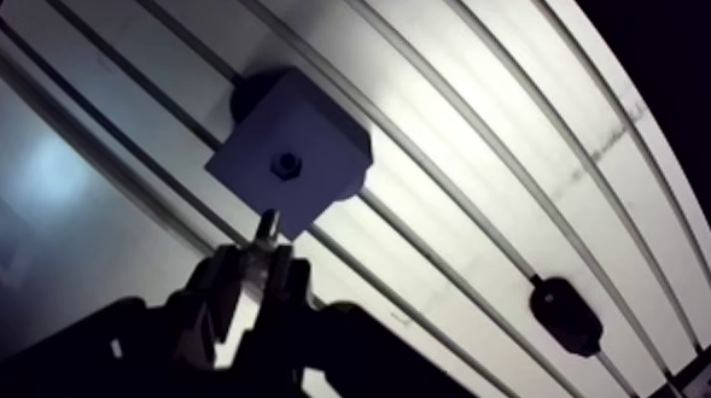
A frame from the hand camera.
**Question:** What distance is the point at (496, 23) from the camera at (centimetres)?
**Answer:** 30.6 centimetres

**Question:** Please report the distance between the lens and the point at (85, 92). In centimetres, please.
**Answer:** 32.3 centimetres

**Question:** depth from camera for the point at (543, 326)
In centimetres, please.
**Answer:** 39.1 centimetres

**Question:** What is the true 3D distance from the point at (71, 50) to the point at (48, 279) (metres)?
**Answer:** 0.223 metres

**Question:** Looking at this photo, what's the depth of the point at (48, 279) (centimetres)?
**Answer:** 37.7 centimetres

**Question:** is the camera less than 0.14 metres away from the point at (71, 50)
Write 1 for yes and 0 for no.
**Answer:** 0

